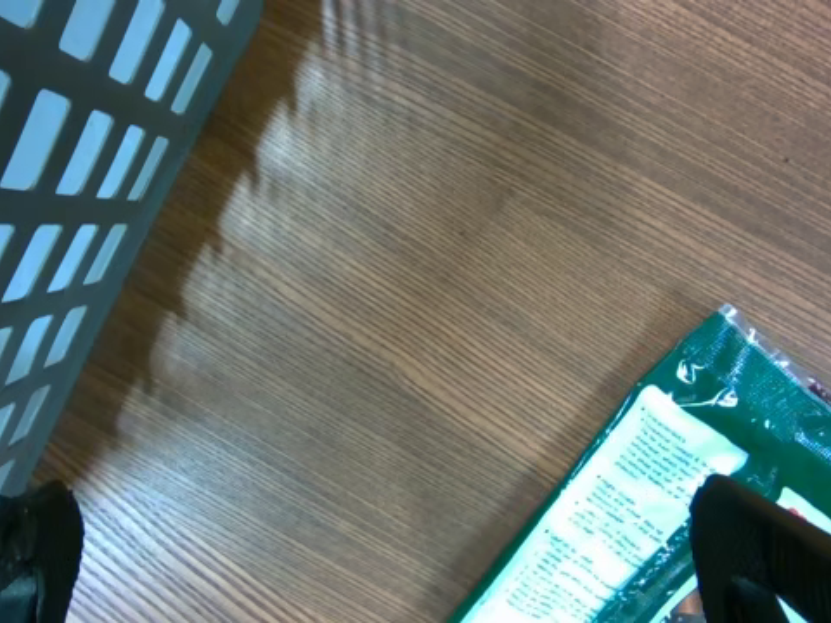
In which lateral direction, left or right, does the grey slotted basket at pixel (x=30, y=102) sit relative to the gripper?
left
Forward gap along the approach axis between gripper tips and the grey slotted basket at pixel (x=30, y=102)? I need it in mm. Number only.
78
